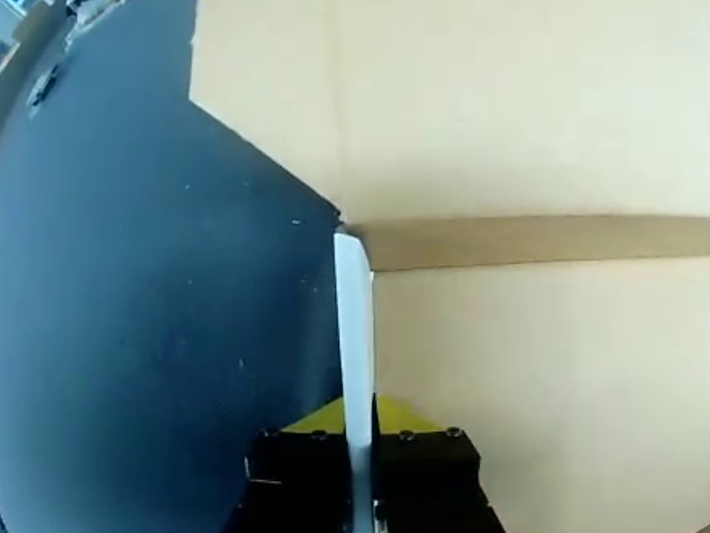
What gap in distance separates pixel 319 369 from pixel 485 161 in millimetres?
82

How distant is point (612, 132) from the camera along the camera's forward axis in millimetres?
68

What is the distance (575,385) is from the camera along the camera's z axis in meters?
0.099

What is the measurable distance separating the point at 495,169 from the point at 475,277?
0.148ft

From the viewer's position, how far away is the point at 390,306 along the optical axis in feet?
0.384

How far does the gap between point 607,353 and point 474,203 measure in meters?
0.081

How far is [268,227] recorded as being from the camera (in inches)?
4.95

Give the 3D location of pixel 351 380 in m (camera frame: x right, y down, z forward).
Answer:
(-0.001, 0.030, 0.084)

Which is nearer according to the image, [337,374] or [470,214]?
[470,214]

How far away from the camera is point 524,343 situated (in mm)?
106

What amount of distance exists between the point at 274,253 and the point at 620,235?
121mm

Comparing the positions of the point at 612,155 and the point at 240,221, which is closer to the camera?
the point at 612,155

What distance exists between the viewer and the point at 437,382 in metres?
0.110

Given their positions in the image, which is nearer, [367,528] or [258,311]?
[367,528]

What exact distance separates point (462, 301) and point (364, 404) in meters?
0.052

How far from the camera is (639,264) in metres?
0.098

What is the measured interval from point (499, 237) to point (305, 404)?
0.273 feet

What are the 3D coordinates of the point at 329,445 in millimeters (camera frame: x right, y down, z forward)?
(-7, 44, 76)

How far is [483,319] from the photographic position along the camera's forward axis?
4.34 inches

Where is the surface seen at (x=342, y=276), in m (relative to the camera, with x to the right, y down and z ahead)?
(-0.003, 0.003, 0.090)

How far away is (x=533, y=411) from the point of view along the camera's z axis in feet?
0.333
